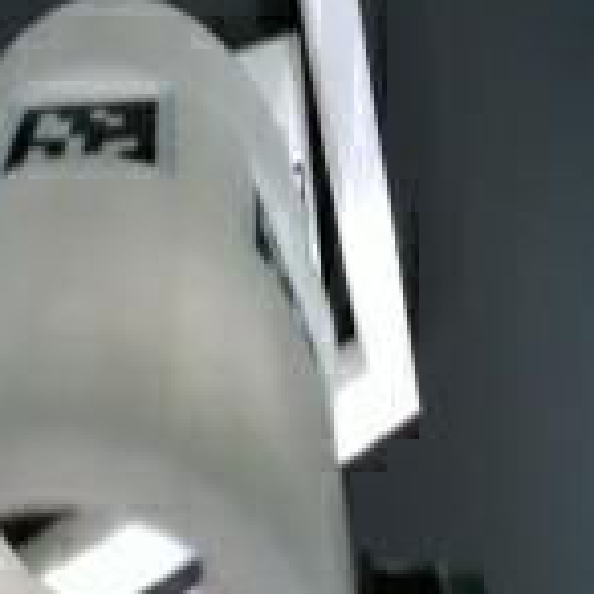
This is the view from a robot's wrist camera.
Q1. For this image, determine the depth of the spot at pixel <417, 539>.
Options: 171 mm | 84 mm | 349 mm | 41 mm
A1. 349 mm

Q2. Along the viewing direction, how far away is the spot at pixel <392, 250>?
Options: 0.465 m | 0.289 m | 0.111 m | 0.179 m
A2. 0.289 m

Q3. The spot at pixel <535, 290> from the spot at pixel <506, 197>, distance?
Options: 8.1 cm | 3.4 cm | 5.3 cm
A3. 3.4 cm

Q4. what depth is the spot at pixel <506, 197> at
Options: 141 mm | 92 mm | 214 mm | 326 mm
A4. 326 mm

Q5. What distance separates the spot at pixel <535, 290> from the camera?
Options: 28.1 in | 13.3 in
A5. 13.3 in

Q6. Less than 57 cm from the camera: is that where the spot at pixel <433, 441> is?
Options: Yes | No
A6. Yes

